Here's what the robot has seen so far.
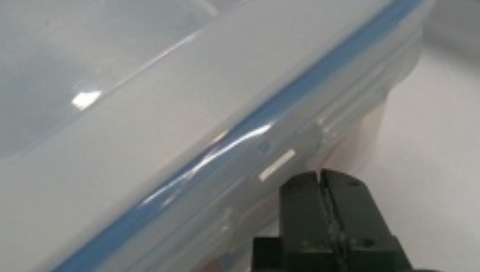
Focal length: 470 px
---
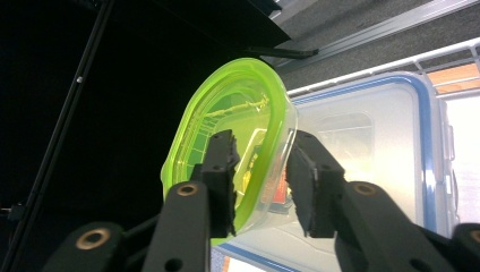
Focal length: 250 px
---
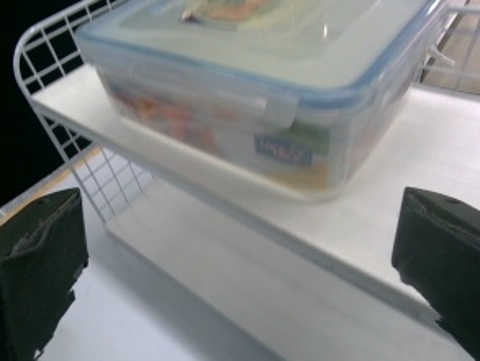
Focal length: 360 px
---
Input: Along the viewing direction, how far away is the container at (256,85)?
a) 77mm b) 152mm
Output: b
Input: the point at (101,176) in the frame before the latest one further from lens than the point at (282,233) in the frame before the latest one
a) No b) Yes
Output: b
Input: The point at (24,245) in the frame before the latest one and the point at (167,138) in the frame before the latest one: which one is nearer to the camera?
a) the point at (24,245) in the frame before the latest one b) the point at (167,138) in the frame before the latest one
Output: a
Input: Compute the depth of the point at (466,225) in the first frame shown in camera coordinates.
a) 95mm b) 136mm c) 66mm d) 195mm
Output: b
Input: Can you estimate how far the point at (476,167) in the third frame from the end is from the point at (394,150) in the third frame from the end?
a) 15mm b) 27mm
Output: b
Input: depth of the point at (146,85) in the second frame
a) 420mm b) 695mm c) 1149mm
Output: c
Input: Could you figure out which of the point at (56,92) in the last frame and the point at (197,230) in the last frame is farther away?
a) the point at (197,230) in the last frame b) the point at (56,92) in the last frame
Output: a
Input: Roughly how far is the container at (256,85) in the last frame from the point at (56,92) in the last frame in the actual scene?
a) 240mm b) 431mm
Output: a
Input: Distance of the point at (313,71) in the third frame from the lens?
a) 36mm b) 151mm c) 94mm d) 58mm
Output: b
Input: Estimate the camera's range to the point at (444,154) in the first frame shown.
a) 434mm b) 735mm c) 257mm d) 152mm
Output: d
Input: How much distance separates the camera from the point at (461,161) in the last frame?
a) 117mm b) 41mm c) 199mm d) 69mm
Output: c
